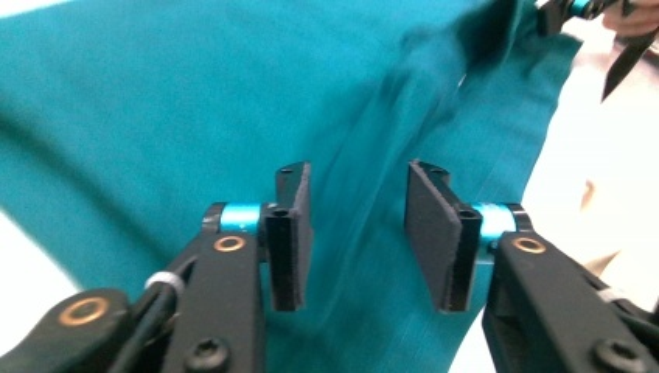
The spot at <362, 78> is how far from the spot at <223, 22>? Report lengths in inches. Tell me briefly. -> Looks like 3.2 inches.
Depth estimate for the spot at <558, 148>, please. Report lengths in inches. Tell me briefly. -> About 8.8 inches.
please estimate depth for the spot at <428, 345>
Report lengths in inches. Tell me briefly. -> Estimated at 4.1 inches.
Is the spot at <423, 132> at less than 10 inches from the camera? True or false? -> true
What's the spatial distance between the spot at <558, 148> and the spot at <423, 132>? Report lengths in inches. Tell me briefly. -> Straight line: 4.4 inches.
Tell me the distance between the camera and the spot at <563, 195>. Report lengths in inches. Tell me briefly. -> It's 7.9 inches away.
